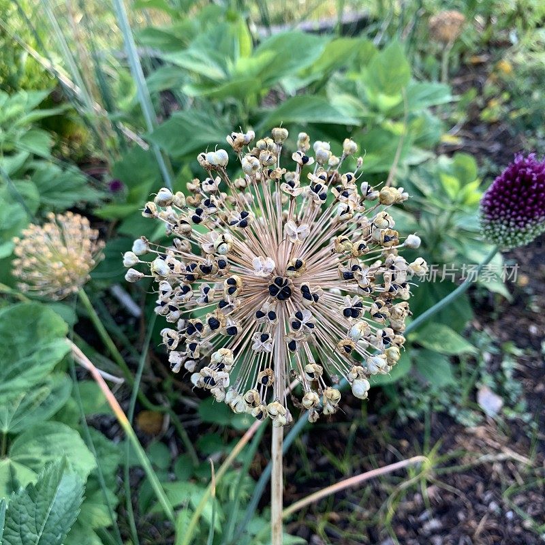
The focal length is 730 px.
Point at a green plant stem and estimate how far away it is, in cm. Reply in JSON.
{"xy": [341, 385], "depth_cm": 27.1}
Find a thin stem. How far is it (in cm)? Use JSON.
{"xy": [127, 430], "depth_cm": 26.6}
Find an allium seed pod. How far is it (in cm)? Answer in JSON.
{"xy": [280, 279], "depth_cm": 24.5}
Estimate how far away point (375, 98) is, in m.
0.370
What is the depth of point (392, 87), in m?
0.367
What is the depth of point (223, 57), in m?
0.345
